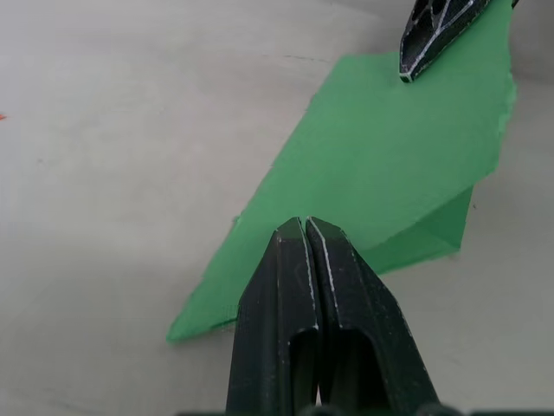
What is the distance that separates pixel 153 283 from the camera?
0.105m

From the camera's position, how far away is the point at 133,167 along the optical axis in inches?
5.06

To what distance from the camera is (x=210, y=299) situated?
0.103 m

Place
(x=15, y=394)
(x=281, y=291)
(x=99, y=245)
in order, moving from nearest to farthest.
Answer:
(x=281, y=291), (x=15, y=394), (x=99, y=245)

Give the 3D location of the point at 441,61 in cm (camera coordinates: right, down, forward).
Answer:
(6.8, -5.9, 13.9)

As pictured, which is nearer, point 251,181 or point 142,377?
point 142,377

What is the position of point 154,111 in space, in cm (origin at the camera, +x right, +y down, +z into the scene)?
(-5.2, -4.1, 14.5)

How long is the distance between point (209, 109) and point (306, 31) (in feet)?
0.256

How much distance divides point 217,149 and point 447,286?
0.316 feet

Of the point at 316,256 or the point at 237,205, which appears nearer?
the point at 316,256

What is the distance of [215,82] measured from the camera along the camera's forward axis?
0.156 meters

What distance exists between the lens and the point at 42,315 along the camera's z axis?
0.322ft

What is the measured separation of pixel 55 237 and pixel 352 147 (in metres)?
0.108

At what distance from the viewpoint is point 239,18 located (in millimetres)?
185

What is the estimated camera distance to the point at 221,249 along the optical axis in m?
0.113

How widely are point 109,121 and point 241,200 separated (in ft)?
0.221

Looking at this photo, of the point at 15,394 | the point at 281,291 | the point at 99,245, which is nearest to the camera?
the point at 281,291

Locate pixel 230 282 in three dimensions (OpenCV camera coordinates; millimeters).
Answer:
(-14, 23, 106)

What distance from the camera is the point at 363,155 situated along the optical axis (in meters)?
0.125

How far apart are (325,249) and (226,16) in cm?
16.5

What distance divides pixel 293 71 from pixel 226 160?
63 millimetres

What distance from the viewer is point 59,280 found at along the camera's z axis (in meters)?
0.104
